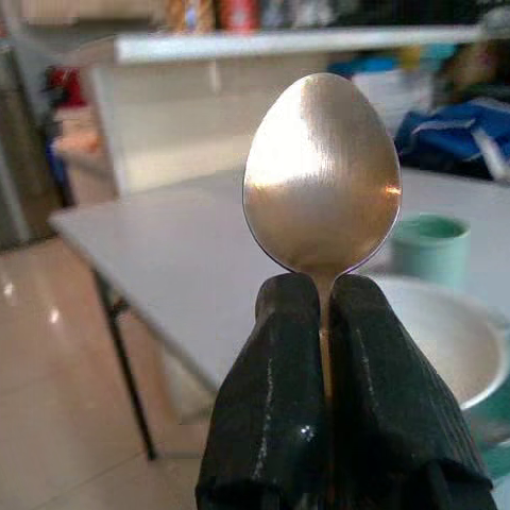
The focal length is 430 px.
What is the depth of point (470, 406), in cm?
26.6
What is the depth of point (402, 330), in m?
0.077
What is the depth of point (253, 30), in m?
0.881
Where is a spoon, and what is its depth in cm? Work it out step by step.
Position in the image: (322, 183)
Edges: (244, 208), (372, 254)
Size in the image = sqrt((372 - 244)^2 + (254 - 208)^2) = 136 px
Real size ≈ 3.8 cm
Distance = focal length * real size / size in the image = 430 * 3.8 / 136 = 12.0 cm
